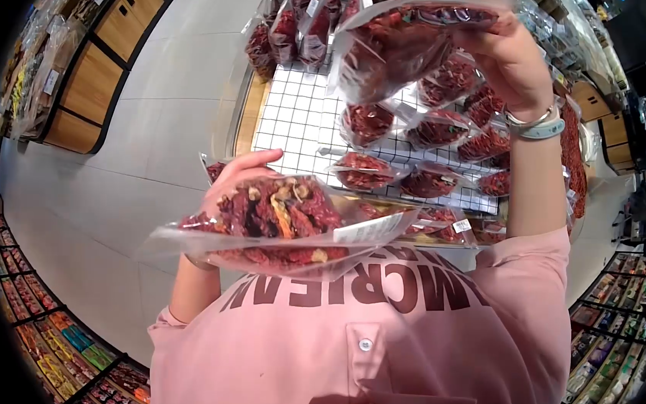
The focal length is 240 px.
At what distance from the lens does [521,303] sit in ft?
0.553

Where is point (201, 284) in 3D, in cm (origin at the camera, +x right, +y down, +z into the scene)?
(-15.5, 10.5, 25.8)

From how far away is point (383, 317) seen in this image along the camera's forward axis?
18.0 centimetres

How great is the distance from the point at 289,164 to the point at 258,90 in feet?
0.962

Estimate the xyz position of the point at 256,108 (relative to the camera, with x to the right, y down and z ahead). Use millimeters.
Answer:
(-210, -285, 670)

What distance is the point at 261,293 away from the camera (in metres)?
0.213

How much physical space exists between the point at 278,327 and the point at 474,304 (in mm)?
187

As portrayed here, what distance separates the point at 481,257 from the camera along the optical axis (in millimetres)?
282

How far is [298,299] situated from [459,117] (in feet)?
1.370

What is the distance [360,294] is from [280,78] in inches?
23.43

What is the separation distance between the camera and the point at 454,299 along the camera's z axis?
0.636ft

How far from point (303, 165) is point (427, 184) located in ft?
0.997

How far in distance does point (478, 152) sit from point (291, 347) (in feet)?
1.838

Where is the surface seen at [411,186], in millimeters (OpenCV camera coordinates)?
(198, -35, 505)

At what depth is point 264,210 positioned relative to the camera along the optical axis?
0.444 feet

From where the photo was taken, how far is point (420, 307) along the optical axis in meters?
0.194

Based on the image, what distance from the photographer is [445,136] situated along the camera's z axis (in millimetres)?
401

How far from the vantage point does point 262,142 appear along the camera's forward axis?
1.911ft
